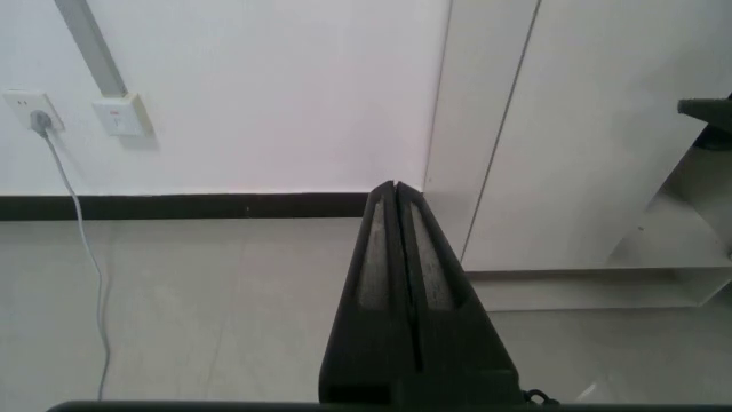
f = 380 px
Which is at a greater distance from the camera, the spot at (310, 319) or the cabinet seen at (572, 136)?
The spot at (310, 319)
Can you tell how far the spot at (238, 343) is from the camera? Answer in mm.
About 551 mm
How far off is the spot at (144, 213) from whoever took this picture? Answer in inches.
About 26.2 in
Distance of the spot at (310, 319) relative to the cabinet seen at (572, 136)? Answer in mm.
About 435 mm
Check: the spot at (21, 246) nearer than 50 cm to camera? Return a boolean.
False
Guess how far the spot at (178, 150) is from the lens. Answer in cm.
About 60.1 cm
